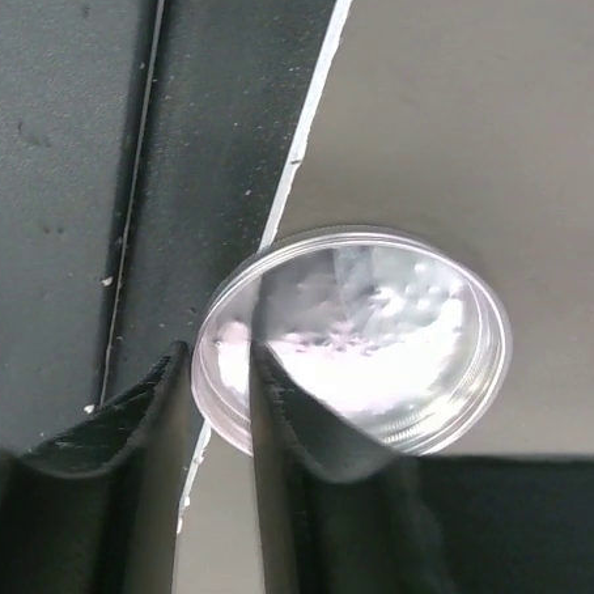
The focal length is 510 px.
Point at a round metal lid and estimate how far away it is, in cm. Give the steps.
Pixel: (384, 326)
Edges: (198, 340), (509, 340)
Size in the image = 509 - 198 = 311 px
Actual size ≈ 9.1 cm
Depth = focal length × actual size / size in the image = 510 × 9.1 / 311 = 14.9 cm
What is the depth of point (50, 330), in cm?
15.1
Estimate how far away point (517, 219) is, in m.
0.129
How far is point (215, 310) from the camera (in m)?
0.143
